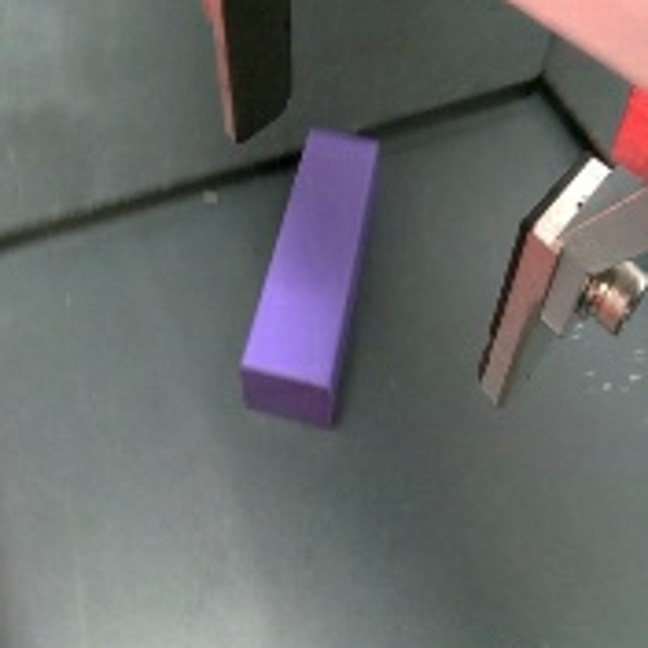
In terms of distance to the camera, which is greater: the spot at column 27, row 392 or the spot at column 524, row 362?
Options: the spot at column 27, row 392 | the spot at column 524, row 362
the spot at column 27, row 392
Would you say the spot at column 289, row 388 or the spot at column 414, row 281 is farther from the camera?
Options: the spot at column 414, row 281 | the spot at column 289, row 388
the spot at column 414, row 281
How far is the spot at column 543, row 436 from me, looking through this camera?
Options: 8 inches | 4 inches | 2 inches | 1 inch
8 inches
